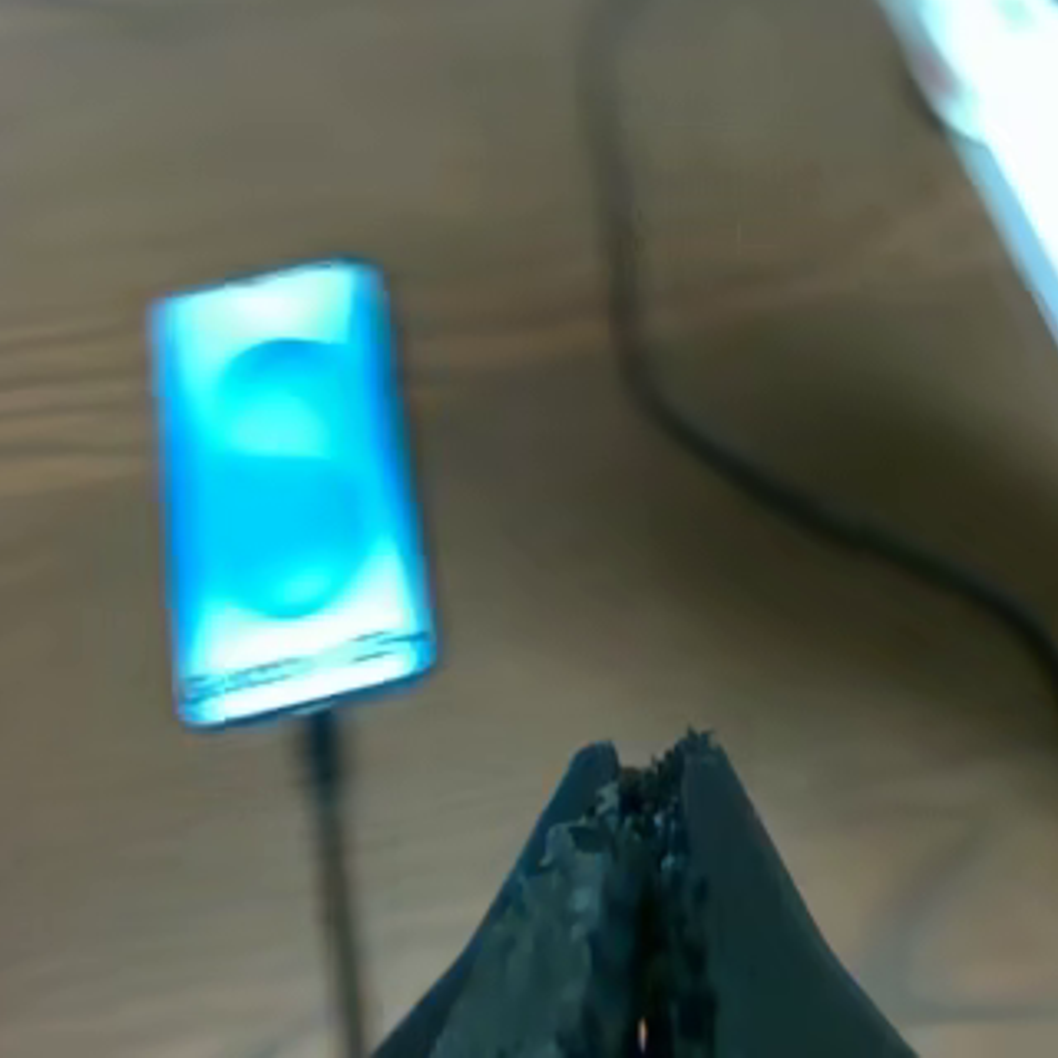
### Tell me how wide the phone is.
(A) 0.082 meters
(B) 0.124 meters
A

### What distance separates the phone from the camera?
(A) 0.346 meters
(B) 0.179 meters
A

